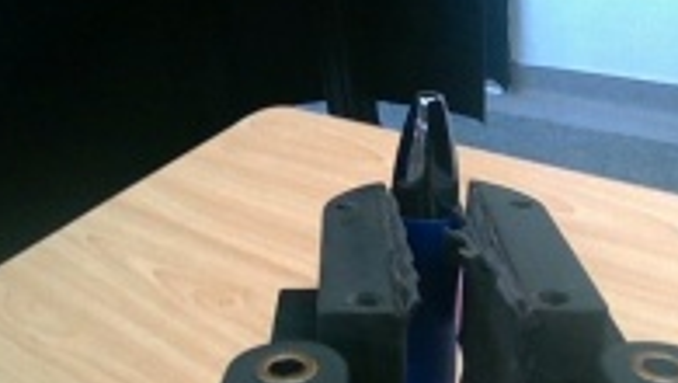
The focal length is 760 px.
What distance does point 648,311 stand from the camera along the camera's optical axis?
0.357 m

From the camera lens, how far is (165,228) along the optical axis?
0.503 m

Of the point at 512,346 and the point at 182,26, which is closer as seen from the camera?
the point at 512,346

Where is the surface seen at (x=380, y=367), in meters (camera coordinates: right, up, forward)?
(0.004, -0.018, 0.078)

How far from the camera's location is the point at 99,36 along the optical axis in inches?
48.94

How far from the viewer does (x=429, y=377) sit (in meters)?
0.102

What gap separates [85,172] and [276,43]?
463 mm

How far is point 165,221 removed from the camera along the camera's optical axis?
0.509 m

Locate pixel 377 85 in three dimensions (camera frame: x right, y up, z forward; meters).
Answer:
(0.087, 0.237, 1.697)

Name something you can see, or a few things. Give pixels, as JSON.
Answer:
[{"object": "blue plastic pen", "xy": [422, 311]}]

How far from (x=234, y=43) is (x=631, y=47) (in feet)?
3.157

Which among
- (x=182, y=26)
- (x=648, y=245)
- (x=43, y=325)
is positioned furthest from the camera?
(x=182, y=26)

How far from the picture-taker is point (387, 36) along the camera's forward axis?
5.318ft

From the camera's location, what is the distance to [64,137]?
1.229 metres

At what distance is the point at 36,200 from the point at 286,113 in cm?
73.5

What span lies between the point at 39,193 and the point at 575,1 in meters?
1.301

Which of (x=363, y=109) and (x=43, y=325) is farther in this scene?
(x=363, y=109)

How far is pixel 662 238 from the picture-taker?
404 mm
